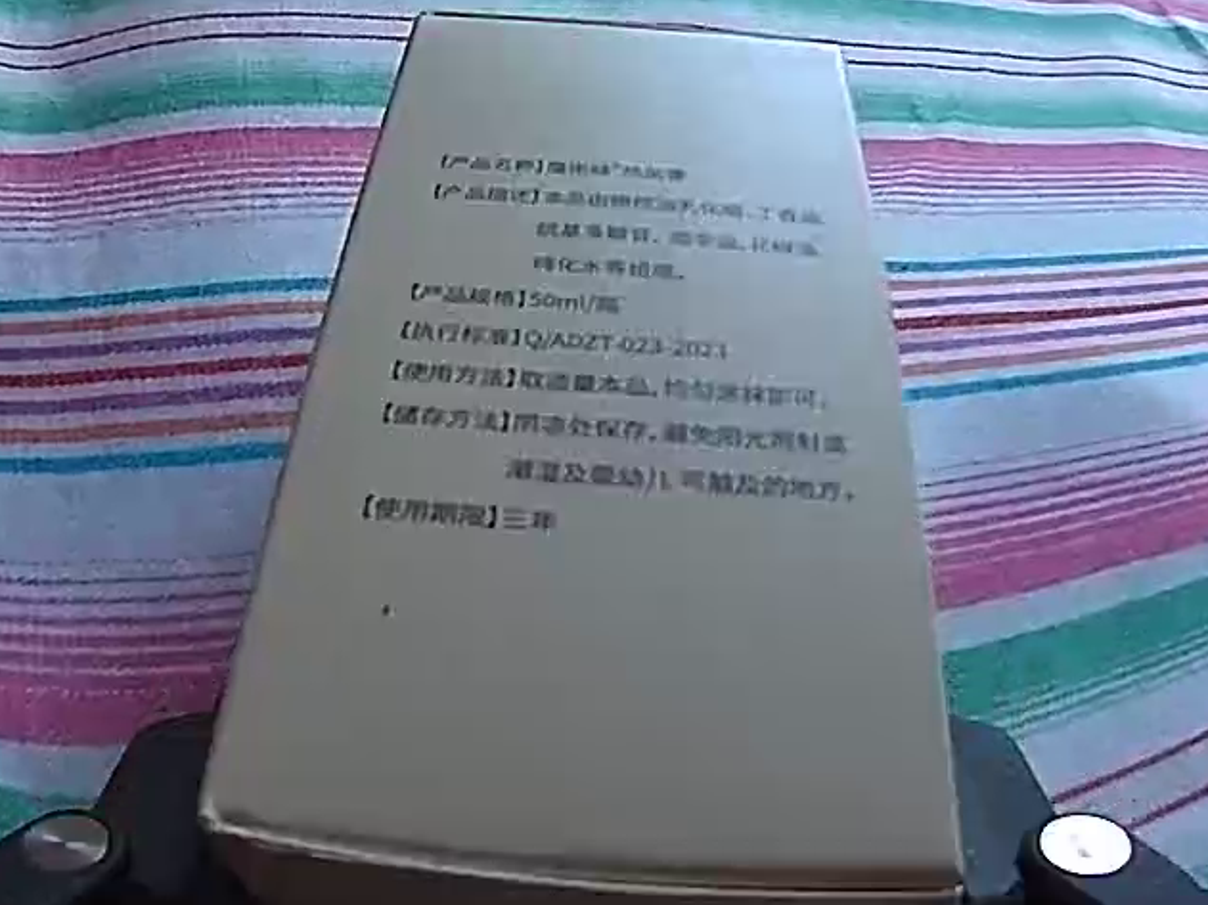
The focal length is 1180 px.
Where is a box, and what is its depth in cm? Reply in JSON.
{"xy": [579, 724], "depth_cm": 7.6}
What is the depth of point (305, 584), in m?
0.082
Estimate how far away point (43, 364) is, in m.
0.155
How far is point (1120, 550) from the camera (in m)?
0.169
